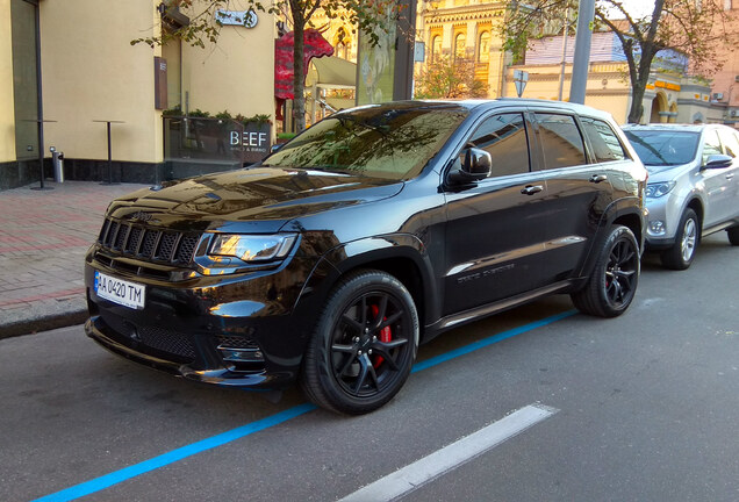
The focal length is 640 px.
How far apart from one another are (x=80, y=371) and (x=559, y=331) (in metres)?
3.69

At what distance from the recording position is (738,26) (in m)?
42.8

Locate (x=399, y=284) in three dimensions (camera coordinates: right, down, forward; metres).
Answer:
(0.17, 0.19, 3.70)

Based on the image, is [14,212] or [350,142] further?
[14,212]

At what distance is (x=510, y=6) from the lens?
15.2 metres

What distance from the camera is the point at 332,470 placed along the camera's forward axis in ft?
10.1

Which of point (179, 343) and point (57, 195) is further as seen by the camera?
point (57, 195)

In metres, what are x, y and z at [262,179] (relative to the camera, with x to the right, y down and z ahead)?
(-0.67, -0.44, 4.00)

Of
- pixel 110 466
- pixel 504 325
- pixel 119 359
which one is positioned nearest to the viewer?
pixel 110 466

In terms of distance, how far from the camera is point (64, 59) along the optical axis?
12859 millimetres

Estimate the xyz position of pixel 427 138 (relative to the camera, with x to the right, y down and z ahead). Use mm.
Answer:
(383, -746, 4285)

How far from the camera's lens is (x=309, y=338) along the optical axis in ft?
10.9

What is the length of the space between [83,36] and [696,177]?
37.4 feet

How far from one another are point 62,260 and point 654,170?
273 inches

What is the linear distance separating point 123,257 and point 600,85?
3750 cm

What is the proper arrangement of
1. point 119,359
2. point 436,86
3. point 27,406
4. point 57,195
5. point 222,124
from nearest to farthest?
point 27,406 < point 119,359 < point 57,195 < point 222,124 < point 436,86

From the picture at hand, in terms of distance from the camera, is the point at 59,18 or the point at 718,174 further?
the point at 59,18

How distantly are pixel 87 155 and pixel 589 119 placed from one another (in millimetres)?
10862

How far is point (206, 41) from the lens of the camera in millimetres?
17562

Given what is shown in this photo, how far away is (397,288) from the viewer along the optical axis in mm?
3674

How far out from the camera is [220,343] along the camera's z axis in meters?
3.18

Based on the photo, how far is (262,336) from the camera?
3166 millimetres

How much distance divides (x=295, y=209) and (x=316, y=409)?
3.96 feet
